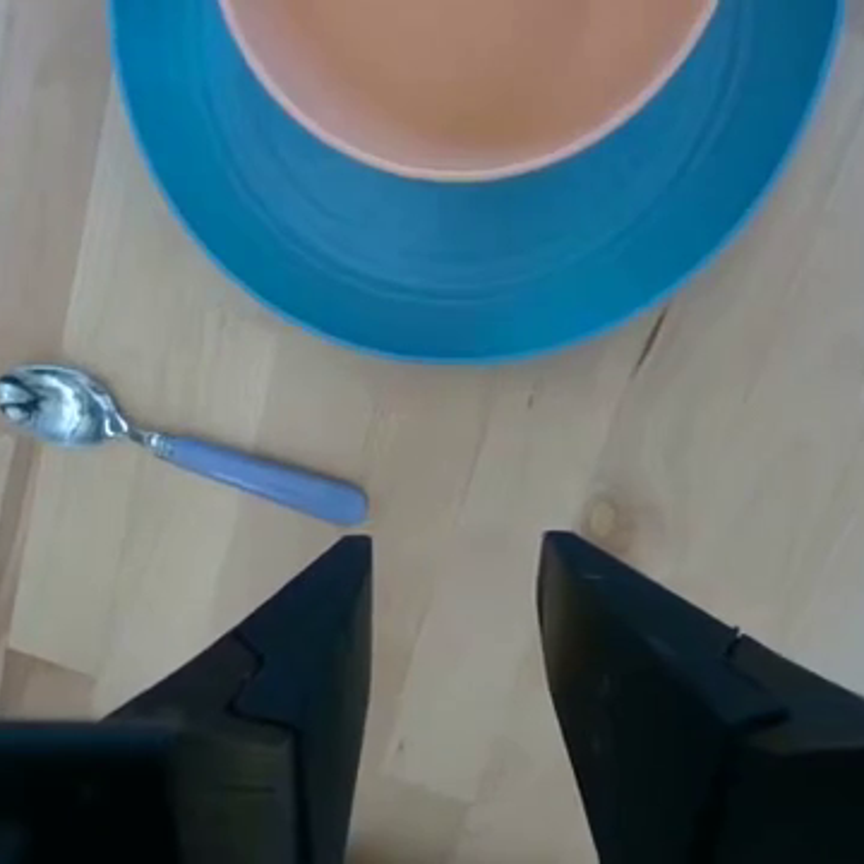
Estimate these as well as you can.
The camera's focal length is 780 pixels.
> Left or right: which way must the jaws travel to line up with the lilac-handled spoon located at 181,450?
left
> how far ahead of the gripper tips is the lilac-handled spoon located at 181,450 along its axis
roughly 8.8 inches
